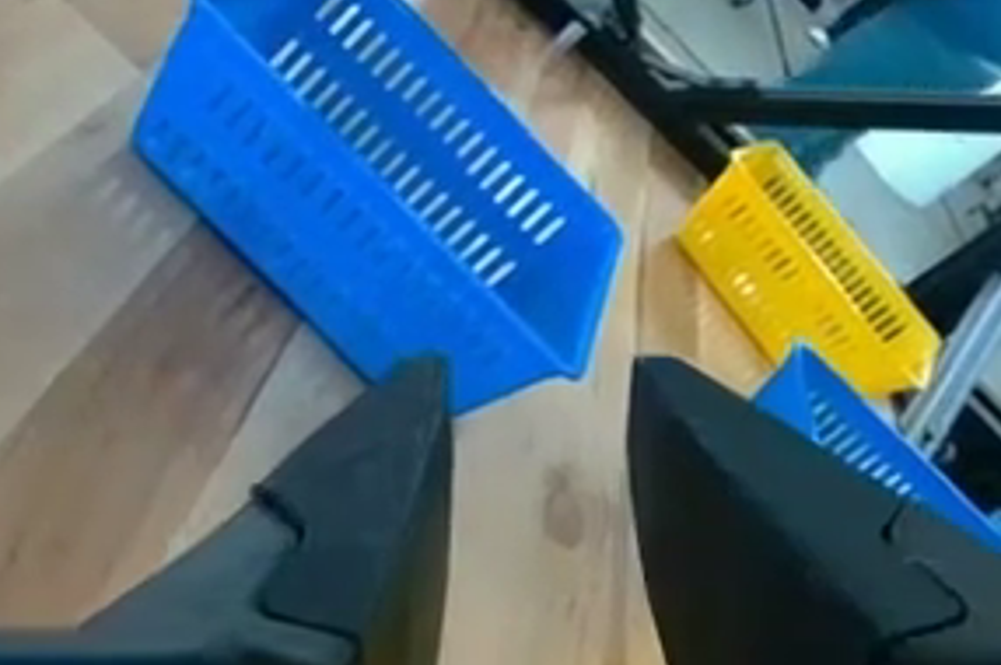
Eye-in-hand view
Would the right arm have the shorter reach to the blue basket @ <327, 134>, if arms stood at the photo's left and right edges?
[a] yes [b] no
b
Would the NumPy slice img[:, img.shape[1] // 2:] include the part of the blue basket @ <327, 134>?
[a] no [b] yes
a
